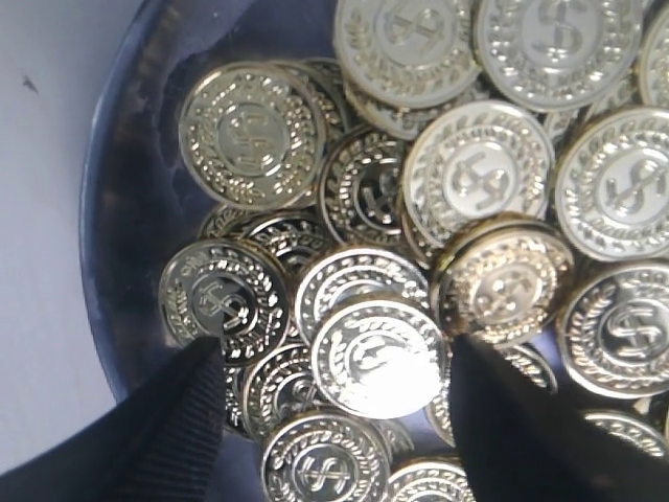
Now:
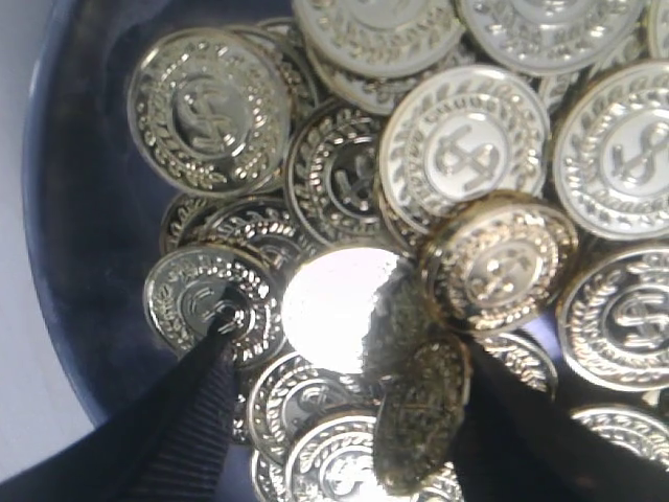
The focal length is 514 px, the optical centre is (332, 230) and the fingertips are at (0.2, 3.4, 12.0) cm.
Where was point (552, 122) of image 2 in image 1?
[556, 153]
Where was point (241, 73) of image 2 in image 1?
[282, 101]
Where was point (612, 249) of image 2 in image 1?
[607, 266]
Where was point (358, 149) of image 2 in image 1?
[383, 168]
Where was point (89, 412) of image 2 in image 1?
[114, 390]
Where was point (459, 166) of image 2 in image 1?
[473, 188]
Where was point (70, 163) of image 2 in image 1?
[125, 175]
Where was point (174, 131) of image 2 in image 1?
[219, 151]
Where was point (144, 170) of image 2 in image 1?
[190, 184]
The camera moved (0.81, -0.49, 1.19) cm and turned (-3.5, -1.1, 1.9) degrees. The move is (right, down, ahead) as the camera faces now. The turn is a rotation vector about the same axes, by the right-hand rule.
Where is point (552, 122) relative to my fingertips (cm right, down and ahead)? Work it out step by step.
Match in image 1: (556, 153)
Lens distortion: small
With the camera's turn undone = (556, 153) rotated by (3.5, 1.1, -1.9) degrees = (567, 112)
Parallax in x = 567 - 552 = 15 px
Pixels from centre = 567 - 332 = 235 px
Depth = (focal length * move right - pixels from centre * move ahead) / parallax = (514 * 0.81 - 235 * 1.19) / 15 = (416.34 - 279.65) / 15 = 136.69 / 15 = 9.1 cm
Right of the camera = (x - centre x) * depth / focal length = (552 - 332) * 9.1 / 514 = 3.9 cm
Down from the camera = (y - centre y) * depth / focal length = (122 - 230) * 9.1 / 514 = -1.9 cm
Offset = (right, down, depth) - fingertips = (3.9, -1.9, 9.1) - (0.2, 3.4, 12.0) = (3.7, -5.3, -2.9) cm
Is that point where the fingertips would close? no
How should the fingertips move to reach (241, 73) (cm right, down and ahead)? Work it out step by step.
Match in image 1: (282, 101)
Lens distortion: small
With the camera's turn undone = (282, 101) rotated by (3.5, 1.1, -1.9) degrees = (286, 69)
Parallax in x = 286 - 241 = 45 px
Pixels from centre = 286 - 332 = -46 px
Depth = (focal length * move right - pixels from centre * move ahead) / parallax = (514 * 0.81 - (-46) * 1.19) / 45 = (416.34 - (-54.74)) / 45 = 471.08 / 45 = 10.5 cm
Right of the camera = (x - centre x) * depth / focal length = (241 - 332) * 10.5 / 514 = -1.9 cm
Down from the camera = (y - centre y) * depth / focal length = (73 - 230) * 10.5 / 514 = -3.2 cm
Offset = (right, down, depth) - fingertips = (-1.9, -3.2, 10.5) - (0.2, 3.4, 12.0) = (-2.1, -6.6, -1.5) cm
Is that point where the fingertips would close? no
